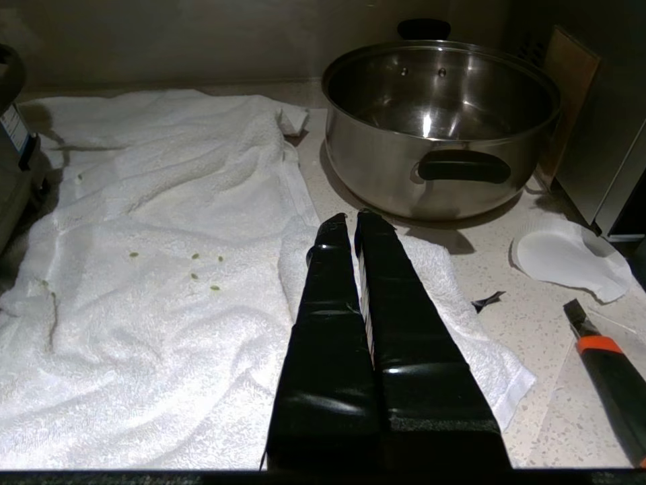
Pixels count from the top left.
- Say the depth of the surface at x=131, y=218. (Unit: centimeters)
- That's 45 cm.
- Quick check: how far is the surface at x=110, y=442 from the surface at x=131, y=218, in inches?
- 9 in or so.
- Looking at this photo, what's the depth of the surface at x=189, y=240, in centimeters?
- The surface at x=189, y=240 sits about 43 cm away.
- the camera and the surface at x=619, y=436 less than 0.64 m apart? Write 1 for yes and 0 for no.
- 1
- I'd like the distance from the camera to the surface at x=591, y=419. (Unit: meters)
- Roughly 0.30 m from the viewpoint.
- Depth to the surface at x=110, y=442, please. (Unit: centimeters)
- Somewhere near 30 cm.
